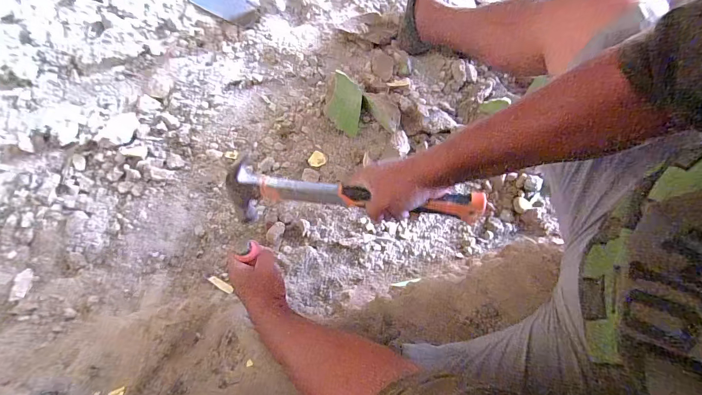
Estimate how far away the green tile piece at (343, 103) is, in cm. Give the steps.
Edges: (336, 70), (354, 136)
True size across the view ≈ 14.4 cm
Size in pixels = sqrt((354 - 336)^2 + (136 - 70)^2) = 68 px
Focal length ≈ 350 px
Depth = focal length * true size / size in pixels = 350 * 14.4 / 68 = 74.1 cm
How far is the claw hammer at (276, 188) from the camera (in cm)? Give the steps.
Edges: (227, 191), (484, 193)
True size across the view ≈ 34.6 cm
Size in pixels = sqrt((484 - 227)^2 + (193 - 191)^2) = 257 px
Depth = focal length * true size / size in pixels = 350 * 34.6 / 257 = 47.1 cm
